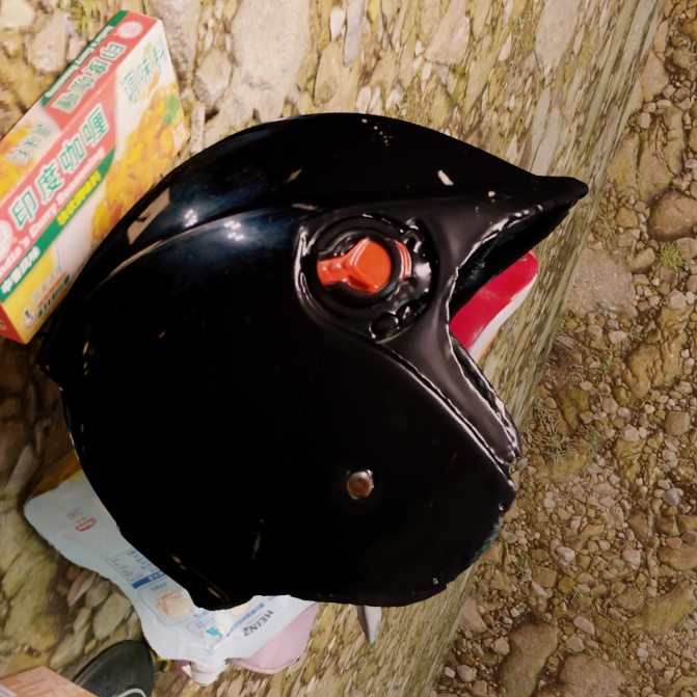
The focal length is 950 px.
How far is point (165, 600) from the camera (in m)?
0.577
